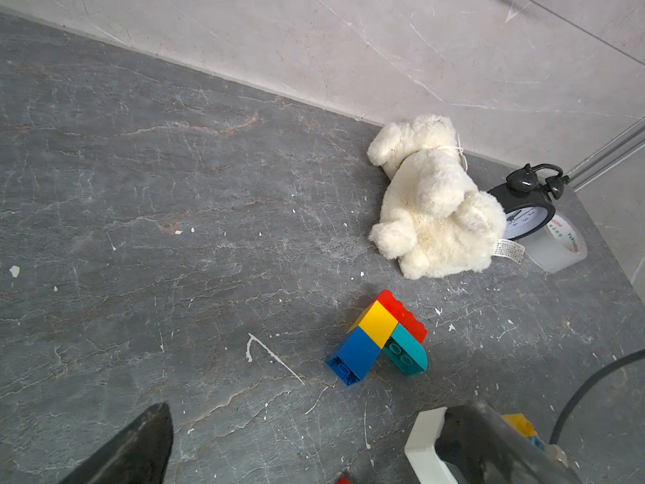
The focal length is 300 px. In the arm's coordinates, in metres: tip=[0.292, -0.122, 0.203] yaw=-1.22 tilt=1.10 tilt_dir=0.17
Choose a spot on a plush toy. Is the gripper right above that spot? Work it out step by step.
Plush toy: pixel (439, 228)
Where the gripper would land: (236, 453)
Error right in the picture ≈ 0.203 m
Error up in the picture ≈ 0.220 m
Picture right, in the arm's axes = (cos(yaw), sin(yaw)) = (cos(-1.22), sin(-1.22)) = (0.344, -0.939)
Picture up, in the arm's axes = (-sin(yaw), cos(yaw)) = (0.939, 0.344)
Move = error right × picture right + error up × picture up = 0.203 × (0.344, -0.939) + 0.220 × (0.939, 0.344) = (0.276, -0.115) m
Goal = tip + move = (0.292, -0.122) + (0.276, -0.115) = (0.568, -0.237) m
Length of the move = √(0.276² + (-0.115)²) = 0.299 m
Lined up (within 0.02 m)? 0.299 ≥ 0.02, so no
